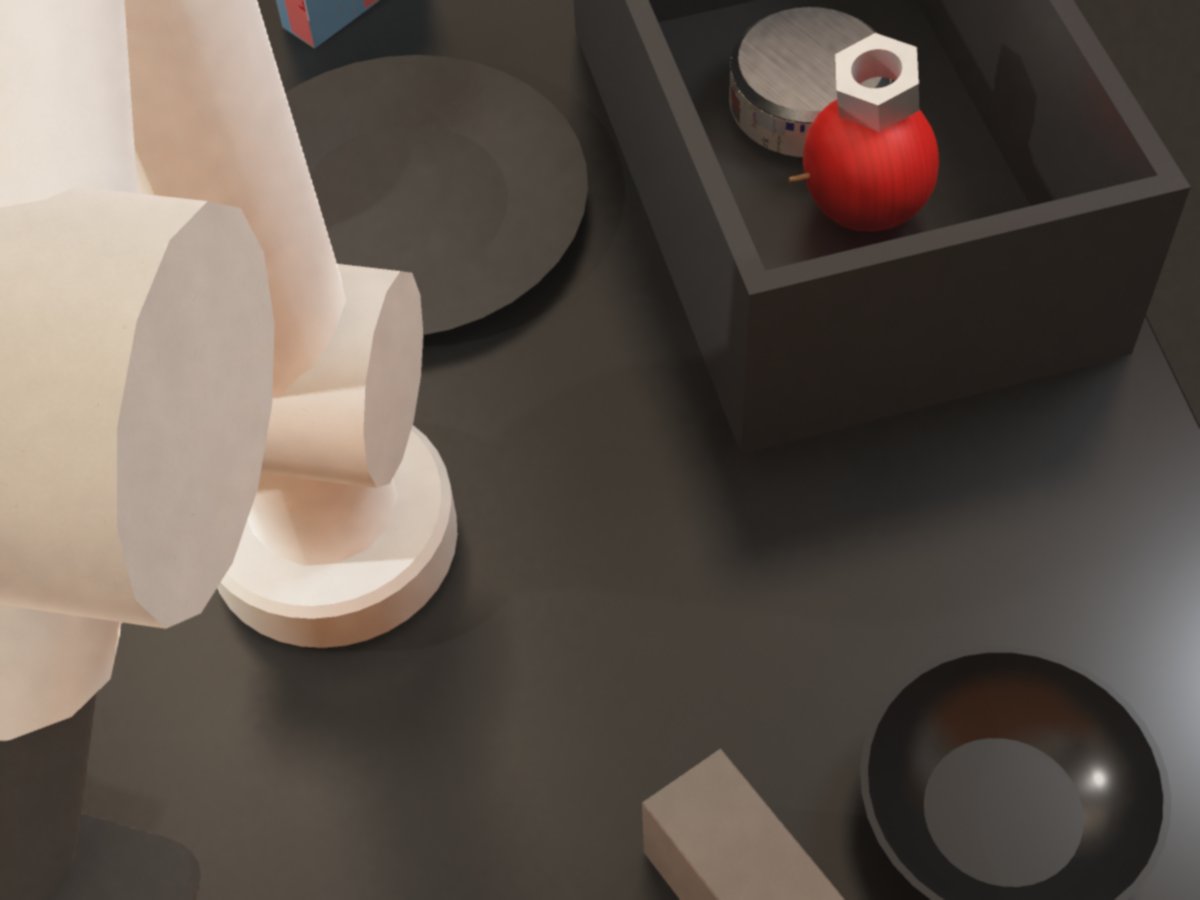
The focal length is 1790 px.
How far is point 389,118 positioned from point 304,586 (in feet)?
1.01

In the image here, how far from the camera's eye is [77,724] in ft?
1.34

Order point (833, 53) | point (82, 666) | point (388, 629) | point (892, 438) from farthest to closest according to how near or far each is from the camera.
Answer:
point (833, 53)
point (892, 438)
point (388, 629)
point (82, 666)

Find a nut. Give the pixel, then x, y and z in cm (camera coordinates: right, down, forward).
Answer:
[872,64], at (13.2, -18.7, 86.7)

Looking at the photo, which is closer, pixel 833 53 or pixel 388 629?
pixel 388 629

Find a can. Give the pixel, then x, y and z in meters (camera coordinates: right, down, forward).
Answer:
(790, 74), at (0.099, -0.196, 0.931)

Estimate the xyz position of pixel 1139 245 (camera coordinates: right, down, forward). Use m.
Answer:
(0.240, -0.091, 0.796)

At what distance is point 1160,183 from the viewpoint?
0.77 m

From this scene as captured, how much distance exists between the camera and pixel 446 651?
0.79 meters

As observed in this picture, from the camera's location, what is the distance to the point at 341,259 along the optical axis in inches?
36.09

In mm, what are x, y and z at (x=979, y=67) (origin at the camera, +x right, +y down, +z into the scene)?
(200, -202, 942)

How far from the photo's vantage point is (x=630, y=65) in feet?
2.87

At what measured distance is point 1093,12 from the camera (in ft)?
6.38

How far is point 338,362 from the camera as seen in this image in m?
0.67

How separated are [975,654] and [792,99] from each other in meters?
0.32

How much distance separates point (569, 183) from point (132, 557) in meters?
0.62

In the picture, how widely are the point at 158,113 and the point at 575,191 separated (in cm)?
41.1

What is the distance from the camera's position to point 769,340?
777 mm

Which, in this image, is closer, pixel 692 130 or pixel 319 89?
pixel 692 130
